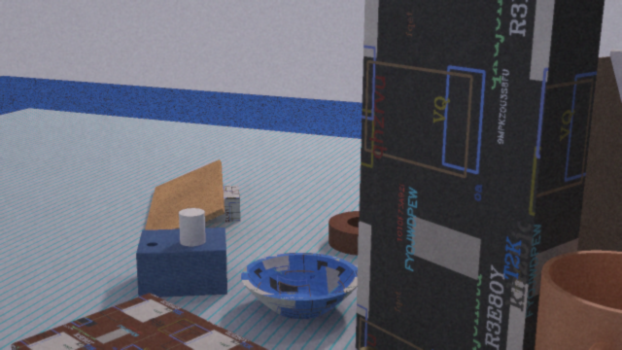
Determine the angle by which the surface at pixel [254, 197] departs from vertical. ~90 degrees.
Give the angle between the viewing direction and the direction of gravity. ~74 degrees.
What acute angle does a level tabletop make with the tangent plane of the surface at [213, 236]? ~0 degrees.
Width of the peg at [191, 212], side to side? ~19 mm.
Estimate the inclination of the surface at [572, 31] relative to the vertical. ~0 degrees.
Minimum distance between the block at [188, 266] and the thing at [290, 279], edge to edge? ~16 mm.
